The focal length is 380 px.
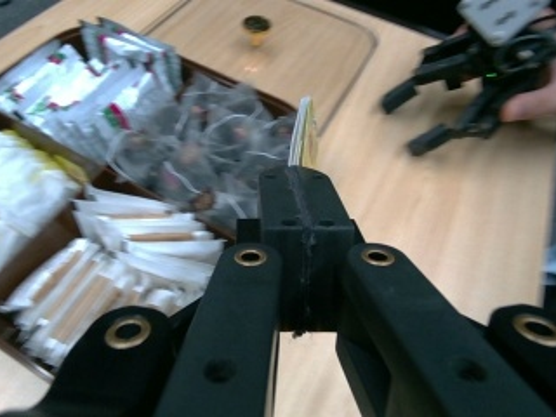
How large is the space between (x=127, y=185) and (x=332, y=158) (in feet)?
0.637

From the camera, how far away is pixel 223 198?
26.7 cm

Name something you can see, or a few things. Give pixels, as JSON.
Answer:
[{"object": "thin yellow-and-white sachet", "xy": [303, 134]}]

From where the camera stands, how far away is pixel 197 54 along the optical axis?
428 mm

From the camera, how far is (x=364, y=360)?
0.254 feet

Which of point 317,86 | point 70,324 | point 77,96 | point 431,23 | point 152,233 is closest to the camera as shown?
point 70,324

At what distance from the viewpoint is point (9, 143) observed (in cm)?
29.5

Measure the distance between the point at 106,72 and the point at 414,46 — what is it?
371 millimetres

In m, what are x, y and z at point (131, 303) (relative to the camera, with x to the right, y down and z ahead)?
(-0.091, 0.058, 0.229)

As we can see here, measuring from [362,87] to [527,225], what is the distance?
0.712ft

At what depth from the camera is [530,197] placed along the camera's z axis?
0.374 metres

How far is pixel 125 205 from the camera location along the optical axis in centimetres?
26.0

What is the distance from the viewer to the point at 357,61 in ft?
1.487

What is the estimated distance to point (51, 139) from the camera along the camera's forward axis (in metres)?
0.288

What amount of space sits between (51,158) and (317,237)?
294 mm

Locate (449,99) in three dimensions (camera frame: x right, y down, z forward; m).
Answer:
(0.195, -0.124, 0.436)

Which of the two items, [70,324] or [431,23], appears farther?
[431,23]

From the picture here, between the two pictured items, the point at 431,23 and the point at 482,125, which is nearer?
the point at 482,125
